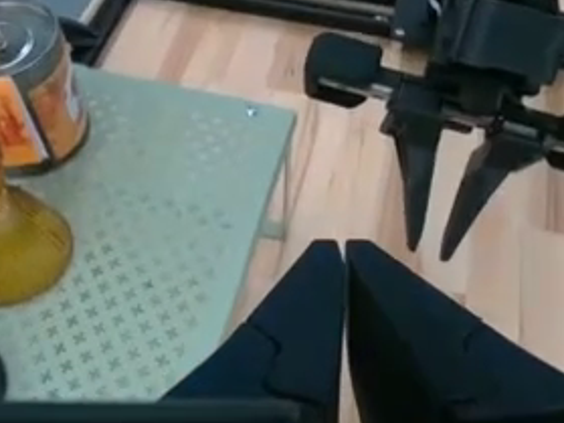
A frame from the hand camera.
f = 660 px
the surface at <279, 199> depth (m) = 0.600
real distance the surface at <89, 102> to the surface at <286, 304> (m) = 0.409
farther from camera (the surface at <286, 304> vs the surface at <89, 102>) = surface at <89, 102>
